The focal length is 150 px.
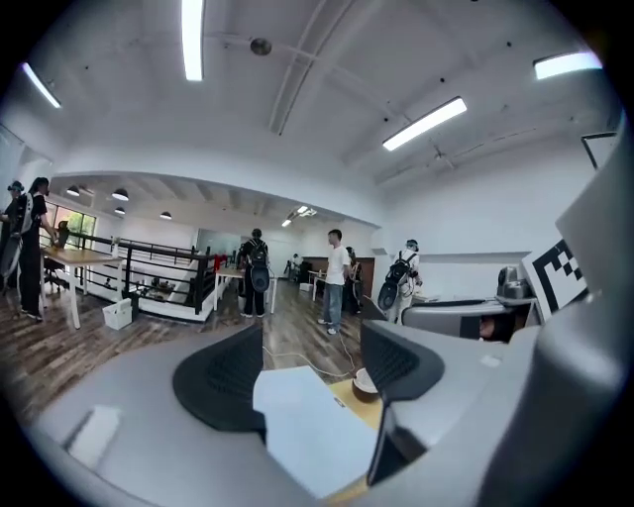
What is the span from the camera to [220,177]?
6.828 feet

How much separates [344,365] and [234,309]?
2361 mm

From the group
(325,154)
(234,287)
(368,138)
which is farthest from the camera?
(234,287)

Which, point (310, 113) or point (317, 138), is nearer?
point (310, 113)

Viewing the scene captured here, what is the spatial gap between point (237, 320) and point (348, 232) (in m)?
4.422

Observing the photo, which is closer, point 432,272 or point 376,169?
point 432,272

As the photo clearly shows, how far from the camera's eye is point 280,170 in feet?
8.335

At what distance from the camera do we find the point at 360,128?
2264 millimetres

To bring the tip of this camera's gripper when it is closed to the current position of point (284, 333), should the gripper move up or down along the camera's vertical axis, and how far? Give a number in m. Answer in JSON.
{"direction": "down", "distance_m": 1.234}

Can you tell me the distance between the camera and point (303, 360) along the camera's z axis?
151.0cm

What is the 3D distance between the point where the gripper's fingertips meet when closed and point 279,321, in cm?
284.7

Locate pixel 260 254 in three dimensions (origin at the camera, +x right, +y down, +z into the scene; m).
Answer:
(-0.981, 0.066, 2.604)

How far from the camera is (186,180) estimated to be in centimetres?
193.9

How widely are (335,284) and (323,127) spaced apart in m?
2.943

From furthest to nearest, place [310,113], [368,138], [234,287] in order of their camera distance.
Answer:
[234,287], [368,138], [310,113]

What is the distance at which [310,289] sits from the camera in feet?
19.543

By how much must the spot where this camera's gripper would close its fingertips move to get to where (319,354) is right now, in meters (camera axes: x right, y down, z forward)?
(0.055, 1.261, 1.583)

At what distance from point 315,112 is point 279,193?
1.604 metres

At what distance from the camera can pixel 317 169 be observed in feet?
9.423

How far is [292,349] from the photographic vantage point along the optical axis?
173.4cm

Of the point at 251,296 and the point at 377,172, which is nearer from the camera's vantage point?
the point at 251,296

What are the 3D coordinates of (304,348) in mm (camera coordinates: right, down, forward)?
(-133, 1299, 1800)

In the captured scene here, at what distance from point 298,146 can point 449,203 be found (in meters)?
3.282

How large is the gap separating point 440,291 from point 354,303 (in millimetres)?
2001

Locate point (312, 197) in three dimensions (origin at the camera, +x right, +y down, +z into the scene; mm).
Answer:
(-39, -1043, 2795)

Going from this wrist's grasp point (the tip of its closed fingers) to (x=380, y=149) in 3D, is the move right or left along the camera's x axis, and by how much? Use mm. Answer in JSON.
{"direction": "right", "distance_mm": 1357}

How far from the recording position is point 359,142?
261.5cm
